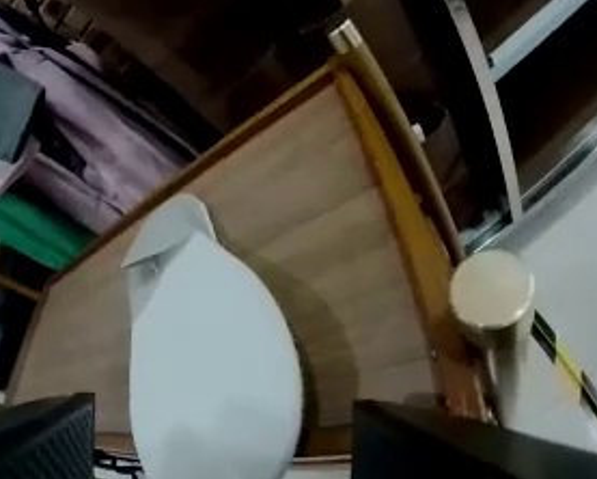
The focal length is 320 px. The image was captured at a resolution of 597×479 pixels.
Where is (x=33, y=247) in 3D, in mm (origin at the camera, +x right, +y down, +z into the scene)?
(-448, 10, 443)

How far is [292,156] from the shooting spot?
271mm

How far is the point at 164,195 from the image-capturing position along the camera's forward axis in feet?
1.298

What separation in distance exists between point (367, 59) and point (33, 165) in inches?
19.77

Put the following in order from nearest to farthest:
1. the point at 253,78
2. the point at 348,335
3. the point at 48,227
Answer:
1. the point at 348,335
2. the point at 253,78
3. the point at 48,227

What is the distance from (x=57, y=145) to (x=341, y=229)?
0.489 metres

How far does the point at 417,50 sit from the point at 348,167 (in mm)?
250

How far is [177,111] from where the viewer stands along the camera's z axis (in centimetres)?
52.0

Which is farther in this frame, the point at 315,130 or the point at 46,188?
the point at 46,188

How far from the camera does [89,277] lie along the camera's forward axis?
0.434 meters

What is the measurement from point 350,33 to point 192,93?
0.205 metres

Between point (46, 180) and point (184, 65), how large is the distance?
0.319 meters

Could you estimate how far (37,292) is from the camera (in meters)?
0.566

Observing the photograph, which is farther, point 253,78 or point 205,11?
point 253,78

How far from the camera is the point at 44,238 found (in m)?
0.434

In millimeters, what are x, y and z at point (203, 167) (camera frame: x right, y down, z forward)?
(-109, -86, 368)

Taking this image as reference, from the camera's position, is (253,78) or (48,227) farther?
(48,227)

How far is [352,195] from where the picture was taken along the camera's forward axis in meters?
0.212

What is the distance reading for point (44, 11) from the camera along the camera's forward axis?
41.3 cm

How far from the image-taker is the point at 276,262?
22.5 centimetres

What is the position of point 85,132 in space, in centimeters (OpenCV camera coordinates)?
(-30.2, -16.0, 39.7)

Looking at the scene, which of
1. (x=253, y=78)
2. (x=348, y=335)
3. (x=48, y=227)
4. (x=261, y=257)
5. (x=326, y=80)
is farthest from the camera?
(x=48, y=227)

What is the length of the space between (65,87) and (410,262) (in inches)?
19.42
